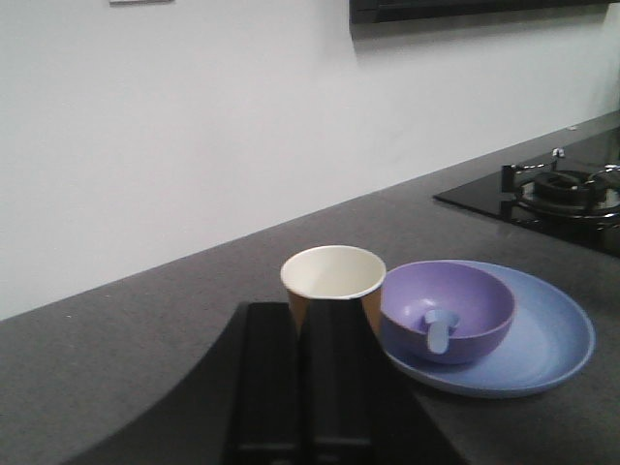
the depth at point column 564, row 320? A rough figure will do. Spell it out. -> four hundred eighty-seven millimetres
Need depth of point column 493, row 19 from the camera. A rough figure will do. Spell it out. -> nine hundred ninety-seven millimetres
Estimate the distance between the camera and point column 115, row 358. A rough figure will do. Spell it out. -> five hundred thirteen millimetres
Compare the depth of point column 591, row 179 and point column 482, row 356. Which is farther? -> point column 591, row 179
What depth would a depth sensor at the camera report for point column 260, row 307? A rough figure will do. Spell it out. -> one hundred eleven millimetres
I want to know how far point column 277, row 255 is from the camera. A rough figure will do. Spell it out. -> seven hundred one millimetres
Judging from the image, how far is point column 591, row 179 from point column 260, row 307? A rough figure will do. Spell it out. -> eight hundred two millimetres
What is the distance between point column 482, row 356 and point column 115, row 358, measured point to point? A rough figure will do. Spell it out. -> three hundred seventy-one millimetres
